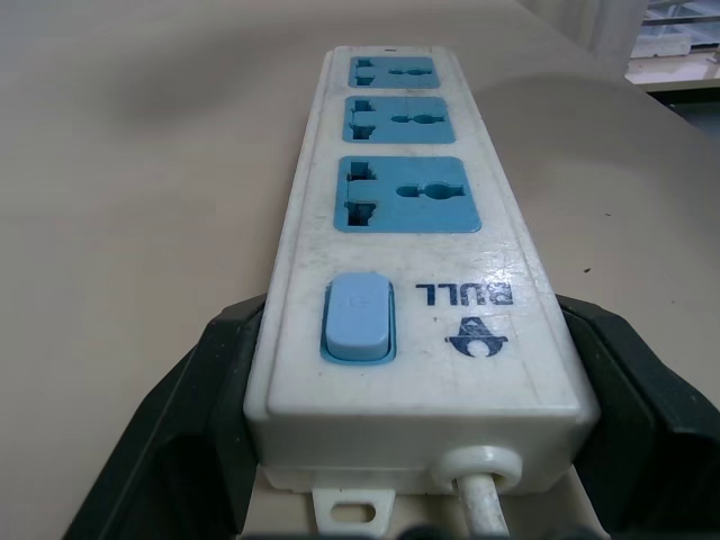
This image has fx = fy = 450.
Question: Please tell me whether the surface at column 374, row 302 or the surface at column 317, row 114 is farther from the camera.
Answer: the surface at column 317, row 114

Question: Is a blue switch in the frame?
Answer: yep

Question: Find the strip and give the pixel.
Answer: column 412, row 224

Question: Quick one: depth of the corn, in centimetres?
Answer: not in the image

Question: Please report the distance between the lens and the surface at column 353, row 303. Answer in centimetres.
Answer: 7.9 centimetres

